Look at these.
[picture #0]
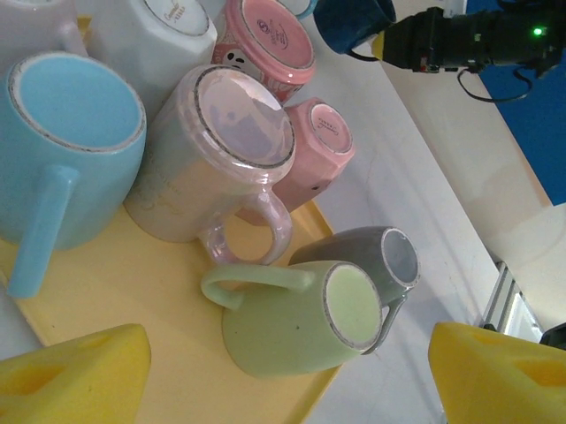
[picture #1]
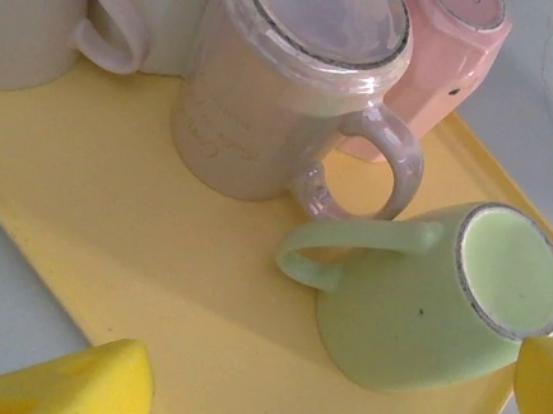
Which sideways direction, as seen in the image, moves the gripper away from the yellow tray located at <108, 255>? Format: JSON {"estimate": "right"}
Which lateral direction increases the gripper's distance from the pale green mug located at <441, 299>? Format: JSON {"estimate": "left"}
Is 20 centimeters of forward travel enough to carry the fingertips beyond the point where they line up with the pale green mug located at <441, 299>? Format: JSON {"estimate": true}
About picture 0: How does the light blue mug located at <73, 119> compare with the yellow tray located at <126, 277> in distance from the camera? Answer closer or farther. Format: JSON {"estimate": "closer"}
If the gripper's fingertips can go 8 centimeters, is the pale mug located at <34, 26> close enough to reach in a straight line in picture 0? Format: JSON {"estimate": false}
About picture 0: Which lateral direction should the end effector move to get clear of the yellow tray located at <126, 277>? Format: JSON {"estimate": "right"}
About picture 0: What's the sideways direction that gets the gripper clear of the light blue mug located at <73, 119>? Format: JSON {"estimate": "right"}
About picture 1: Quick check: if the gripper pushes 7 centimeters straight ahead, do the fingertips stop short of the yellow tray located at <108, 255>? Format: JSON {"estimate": true}
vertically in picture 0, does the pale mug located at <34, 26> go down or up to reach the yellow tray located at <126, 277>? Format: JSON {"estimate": "down"}
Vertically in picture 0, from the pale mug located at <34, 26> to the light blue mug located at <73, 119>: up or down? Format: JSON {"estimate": "down"}
